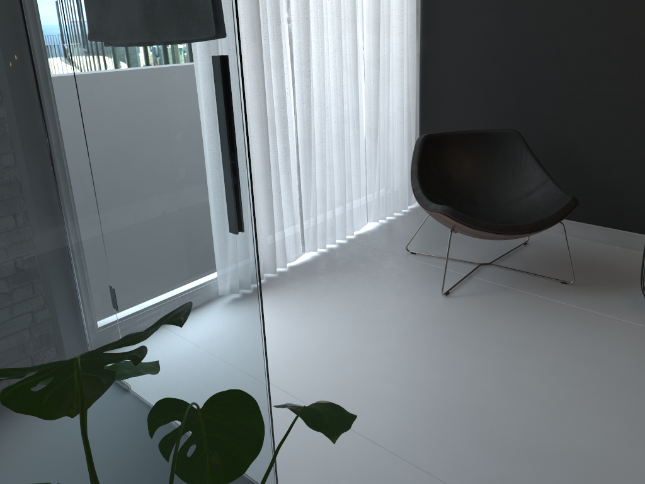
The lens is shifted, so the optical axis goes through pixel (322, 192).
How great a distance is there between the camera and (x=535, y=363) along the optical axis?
2.21m

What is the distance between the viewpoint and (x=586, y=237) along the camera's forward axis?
11.0ft

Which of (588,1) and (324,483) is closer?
(324,483)

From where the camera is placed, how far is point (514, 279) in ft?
9.52

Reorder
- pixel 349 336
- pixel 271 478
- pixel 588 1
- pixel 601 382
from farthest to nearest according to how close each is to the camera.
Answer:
pixel 588 1 > pixel 349 336 > pixel 601 382 > pixel 271 478

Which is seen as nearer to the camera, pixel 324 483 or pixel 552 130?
pixel 324 483

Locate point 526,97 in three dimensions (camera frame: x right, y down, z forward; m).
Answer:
(1.24, -0.58, 3.39)

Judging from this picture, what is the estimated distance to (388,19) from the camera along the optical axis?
3429mm

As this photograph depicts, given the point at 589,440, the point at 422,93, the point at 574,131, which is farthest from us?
the point at 422,93

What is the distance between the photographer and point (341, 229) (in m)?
3.47

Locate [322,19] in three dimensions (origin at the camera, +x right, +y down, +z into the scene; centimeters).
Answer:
(0, -93, 299)

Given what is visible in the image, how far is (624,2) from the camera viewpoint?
2916 mm

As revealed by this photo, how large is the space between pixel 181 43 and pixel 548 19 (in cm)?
268

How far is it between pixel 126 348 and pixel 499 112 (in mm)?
2938

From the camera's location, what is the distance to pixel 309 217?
10.5 feet

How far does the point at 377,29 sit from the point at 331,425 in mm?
2714

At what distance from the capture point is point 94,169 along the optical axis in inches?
41.3

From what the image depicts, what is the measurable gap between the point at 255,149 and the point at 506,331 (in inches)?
58.6

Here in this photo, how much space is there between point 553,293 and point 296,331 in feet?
4.21

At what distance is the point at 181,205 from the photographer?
121 centimetres

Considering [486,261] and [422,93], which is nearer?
[486,261]

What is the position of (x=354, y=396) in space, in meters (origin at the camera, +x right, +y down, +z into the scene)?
(0.12, 0.76, 2.07)

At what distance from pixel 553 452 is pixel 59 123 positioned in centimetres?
171
